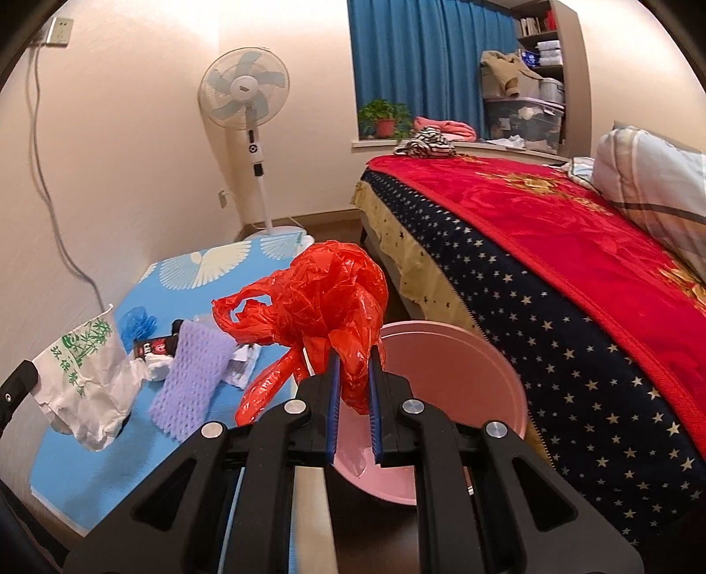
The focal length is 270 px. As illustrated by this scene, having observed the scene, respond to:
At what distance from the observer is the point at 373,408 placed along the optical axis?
0.264ft

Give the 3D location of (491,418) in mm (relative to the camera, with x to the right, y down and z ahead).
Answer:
(188, 173, 302)

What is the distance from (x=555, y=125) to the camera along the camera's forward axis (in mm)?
1457

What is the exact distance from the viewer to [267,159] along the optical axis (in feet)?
4.593

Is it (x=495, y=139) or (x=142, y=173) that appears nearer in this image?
(x=142, y=173)

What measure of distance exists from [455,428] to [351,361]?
0.053m

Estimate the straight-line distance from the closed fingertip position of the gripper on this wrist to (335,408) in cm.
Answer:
4.9

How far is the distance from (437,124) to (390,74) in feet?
2.315

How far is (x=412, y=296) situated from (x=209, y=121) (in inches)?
51.22

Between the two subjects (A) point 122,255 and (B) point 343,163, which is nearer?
(A) point 122,255

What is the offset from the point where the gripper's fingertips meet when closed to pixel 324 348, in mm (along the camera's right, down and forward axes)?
(-15, -7, 5)

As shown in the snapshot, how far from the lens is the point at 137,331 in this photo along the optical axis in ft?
1.201

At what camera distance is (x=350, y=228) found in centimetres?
158.1

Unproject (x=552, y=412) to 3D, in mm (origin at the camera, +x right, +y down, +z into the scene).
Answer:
(207, 127, 204)

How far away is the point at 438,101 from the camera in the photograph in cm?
182.2

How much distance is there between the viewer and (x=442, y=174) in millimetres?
620

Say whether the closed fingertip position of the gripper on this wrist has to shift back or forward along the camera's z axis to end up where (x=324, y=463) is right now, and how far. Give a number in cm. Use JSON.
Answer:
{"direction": "back", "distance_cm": 6.5}

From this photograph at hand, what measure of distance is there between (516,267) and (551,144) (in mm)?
2299

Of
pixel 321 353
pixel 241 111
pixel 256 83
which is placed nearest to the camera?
pixel 321 353

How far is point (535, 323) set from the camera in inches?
9.43

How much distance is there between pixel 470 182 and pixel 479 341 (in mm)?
381

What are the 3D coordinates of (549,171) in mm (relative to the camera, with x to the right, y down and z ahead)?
(869, -524, 878)

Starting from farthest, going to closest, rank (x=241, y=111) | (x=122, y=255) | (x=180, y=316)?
(x=241, y=111), (x=122, y=255), (x=180, y=316)

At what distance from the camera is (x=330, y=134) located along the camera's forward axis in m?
1.398

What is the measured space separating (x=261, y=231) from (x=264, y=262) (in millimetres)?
1098

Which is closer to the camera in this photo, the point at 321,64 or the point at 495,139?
the point at 321,64

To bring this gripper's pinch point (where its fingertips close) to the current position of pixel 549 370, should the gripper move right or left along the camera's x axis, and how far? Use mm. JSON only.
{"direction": "right", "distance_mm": 201}
